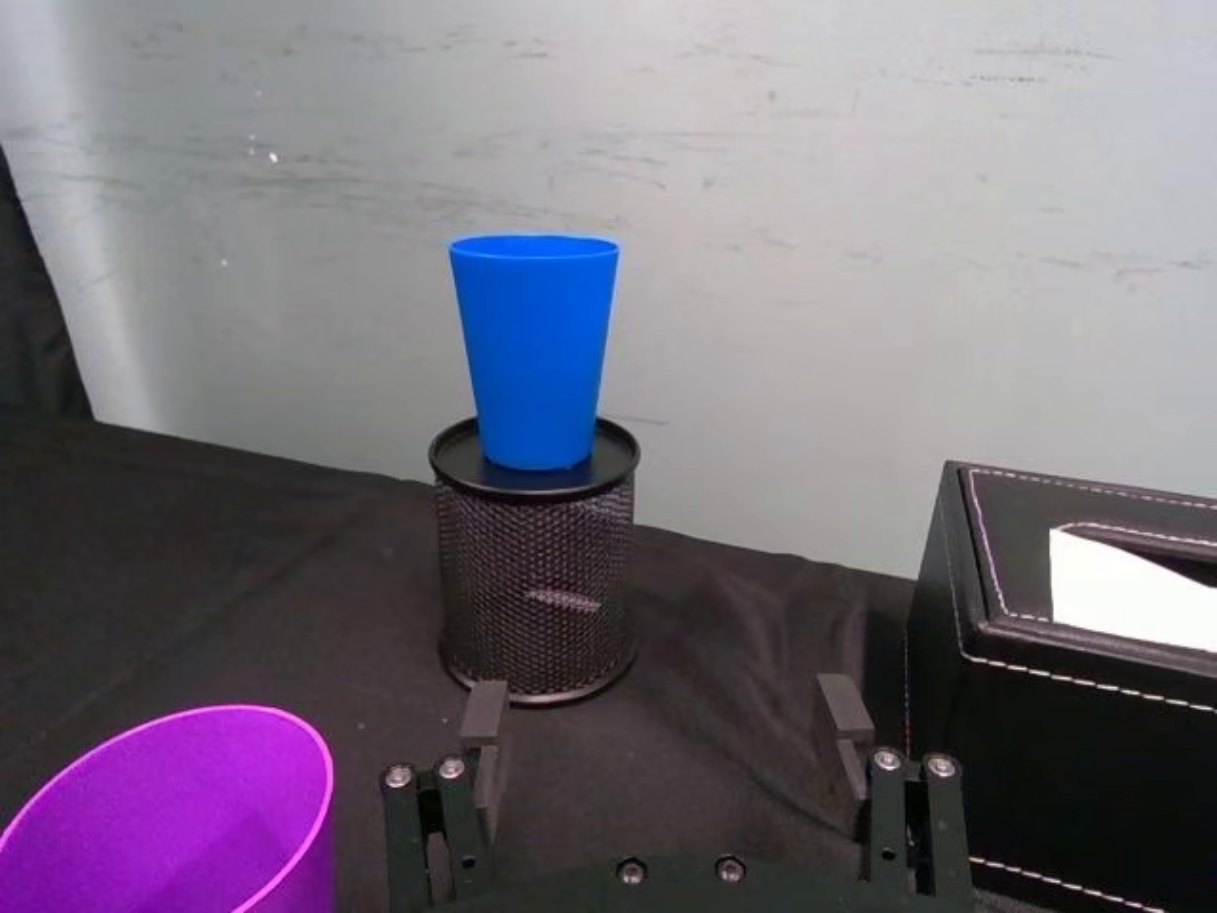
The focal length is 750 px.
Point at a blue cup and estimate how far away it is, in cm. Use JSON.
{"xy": [535, 293], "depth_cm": 25.1}
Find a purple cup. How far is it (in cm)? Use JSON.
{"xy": [196, 813], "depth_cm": 18.6}
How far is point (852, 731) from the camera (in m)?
0.14
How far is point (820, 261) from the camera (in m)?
0.64
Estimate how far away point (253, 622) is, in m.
0.35
